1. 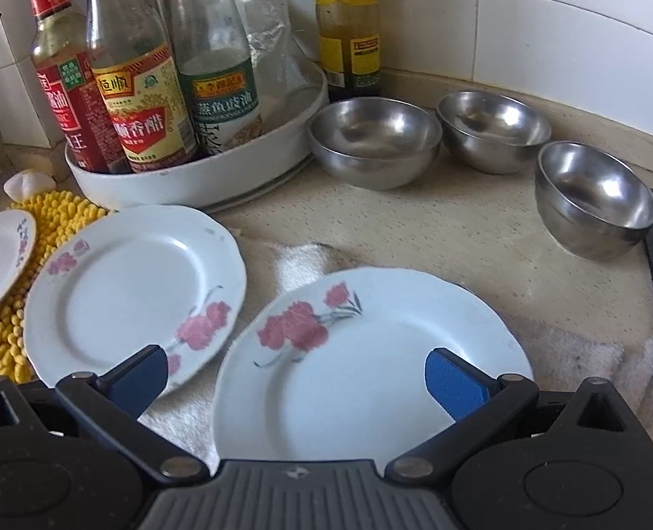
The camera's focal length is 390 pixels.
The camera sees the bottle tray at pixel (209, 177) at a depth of 30.7 centimetres.
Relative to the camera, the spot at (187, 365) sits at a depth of 22.3 centimetres.
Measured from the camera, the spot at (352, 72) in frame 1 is 39.7 centimetres away.
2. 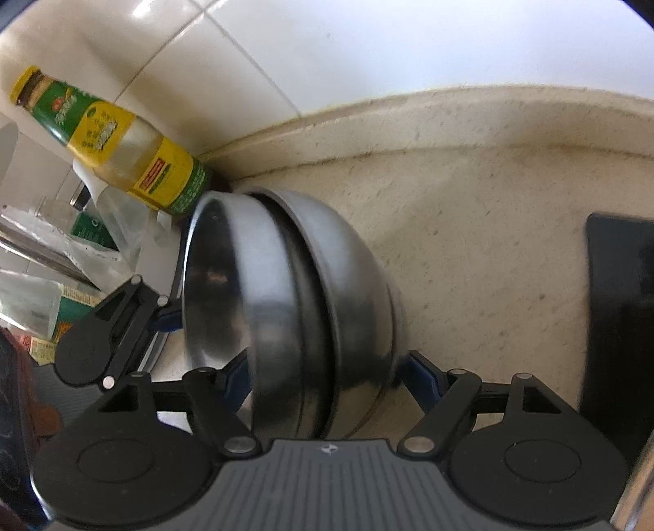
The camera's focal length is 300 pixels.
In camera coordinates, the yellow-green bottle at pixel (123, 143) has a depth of 20.1 centimetres.
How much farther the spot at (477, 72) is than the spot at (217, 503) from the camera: 10.7 centimetres.
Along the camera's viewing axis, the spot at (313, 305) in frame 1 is 24.5 centimetres out.
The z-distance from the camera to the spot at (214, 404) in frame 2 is 7.1 centimetres.
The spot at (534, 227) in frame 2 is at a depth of 15.7 centimetres.
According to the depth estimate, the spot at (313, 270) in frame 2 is 9.3 centimetres from the camera.
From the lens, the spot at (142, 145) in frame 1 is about 28.3 centimetres away.
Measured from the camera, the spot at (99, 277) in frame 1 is 27.5 centimetres away.
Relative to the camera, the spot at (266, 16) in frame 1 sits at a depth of 31.1 centimetres.
